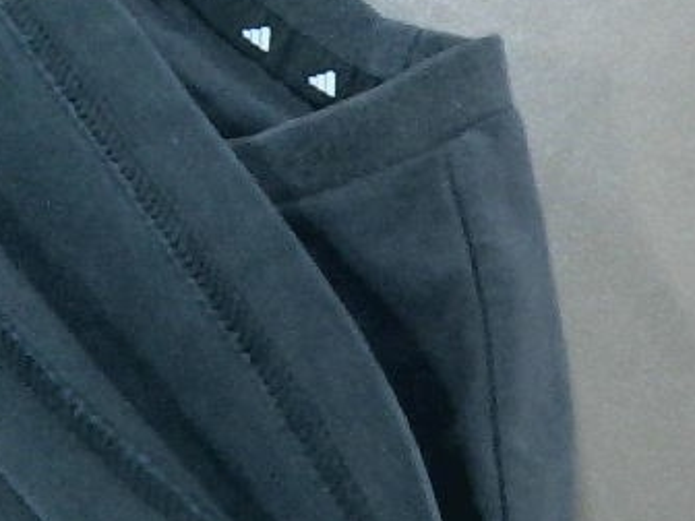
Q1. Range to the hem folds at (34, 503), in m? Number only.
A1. 0.180

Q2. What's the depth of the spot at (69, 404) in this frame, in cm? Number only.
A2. 18.0

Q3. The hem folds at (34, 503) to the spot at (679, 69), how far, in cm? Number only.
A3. 15.2

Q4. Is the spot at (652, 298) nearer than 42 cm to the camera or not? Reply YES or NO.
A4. YES

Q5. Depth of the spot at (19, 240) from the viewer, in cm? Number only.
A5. 19.1

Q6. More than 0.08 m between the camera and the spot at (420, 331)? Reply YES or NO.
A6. YES

